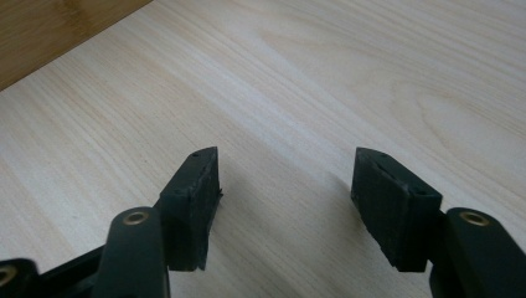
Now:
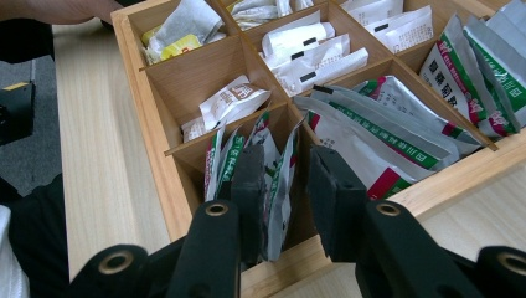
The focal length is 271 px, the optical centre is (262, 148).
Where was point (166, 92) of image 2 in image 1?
out of view
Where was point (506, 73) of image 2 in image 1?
out of view
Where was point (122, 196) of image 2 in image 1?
out of view
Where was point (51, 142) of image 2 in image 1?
out of view
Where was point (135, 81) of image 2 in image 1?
out of view
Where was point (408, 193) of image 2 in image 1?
out of view
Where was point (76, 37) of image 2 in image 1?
out of view
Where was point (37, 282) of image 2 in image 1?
out of view
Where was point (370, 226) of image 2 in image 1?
on the gripper
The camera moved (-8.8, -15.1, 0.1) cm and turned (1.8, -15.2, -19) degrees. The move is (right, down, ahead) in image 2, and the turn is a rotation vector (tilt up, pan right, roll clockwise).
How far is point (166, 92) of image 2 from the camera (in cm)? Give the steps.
In image 1: out of view, so can't triangulate
Depth by eye ≈ 19.1 cm
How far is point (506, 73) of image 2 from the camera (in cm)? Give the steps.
In image 1: out of view, so can't triangulate
Depth by eye ≈ 13.6 cm
